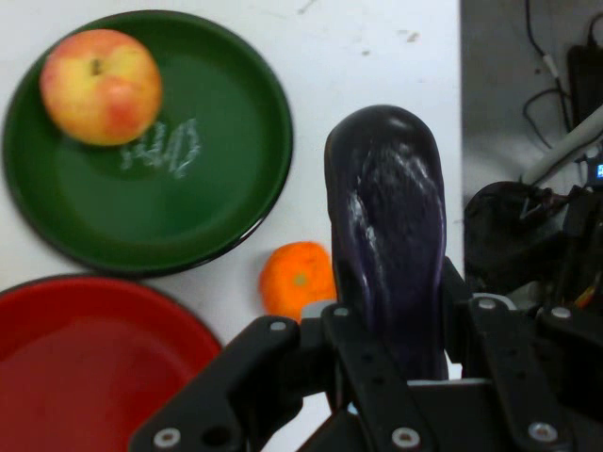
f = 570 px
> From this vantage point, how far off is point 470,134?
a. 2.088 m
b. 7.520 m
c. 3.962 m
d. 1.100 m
d. 1.100 m
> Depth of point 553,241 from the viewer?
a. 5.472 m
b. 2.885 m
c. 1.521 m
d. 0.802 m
d. 0.802 m
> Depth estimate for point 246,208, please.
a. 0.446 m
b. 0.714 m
a. 0.446 m
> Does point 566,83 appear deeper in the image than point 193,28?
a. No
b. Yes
b. Yes
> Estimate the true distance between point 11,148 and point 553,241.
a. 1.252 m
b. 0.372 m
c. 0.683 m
c. 0.683 m
